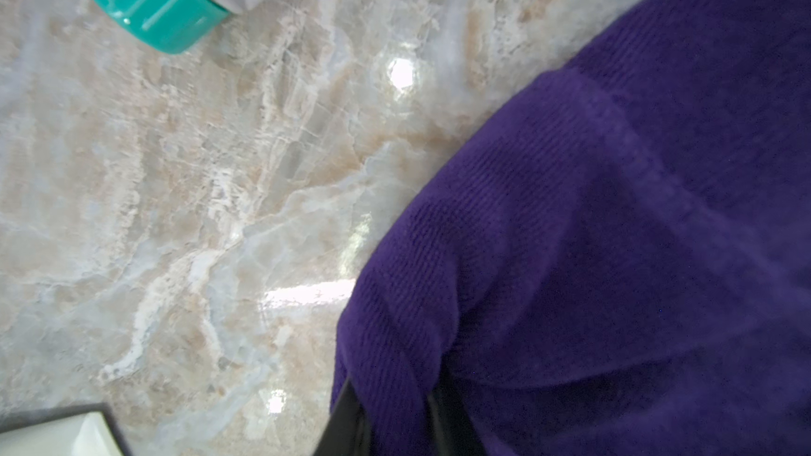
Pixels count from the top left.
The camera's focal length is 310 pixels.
- If the end effector should aim straight at the purple cloth located at (711, 98), what in-plane move is needed? Give it in centimetres. Answer in JSON. Positive means right and down.
- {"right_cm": 7.8, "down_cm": -7.1}
- The purple cloth located at (711, 98): how far in front of the fingers, along the direction the hand points? Give it in centimetres. Answer in JSON.
- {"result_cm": 2.0}
